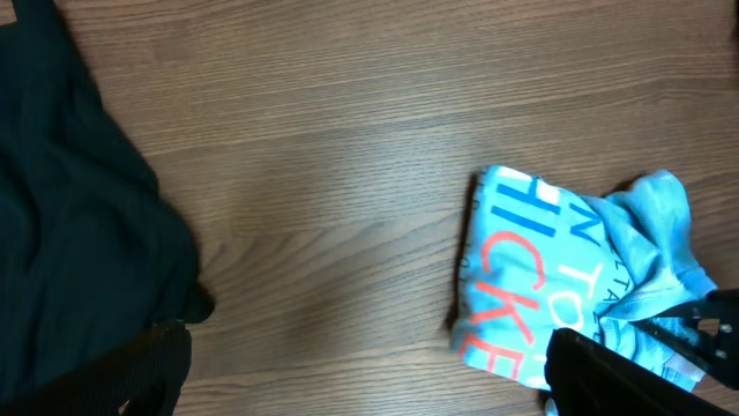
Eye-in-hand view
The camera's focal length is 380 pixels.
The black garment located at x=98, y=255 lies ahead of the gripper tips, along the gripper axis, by 7 inches.
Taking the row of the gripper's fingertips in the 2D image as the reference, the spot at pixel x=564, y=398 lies below it.
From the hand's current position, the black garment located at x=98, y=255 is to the left.
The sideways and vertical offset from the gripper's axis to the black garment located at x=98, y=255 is 9 inches to the left and 4 inches down.
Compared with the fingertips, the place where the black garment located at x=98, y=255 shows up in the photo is higher.
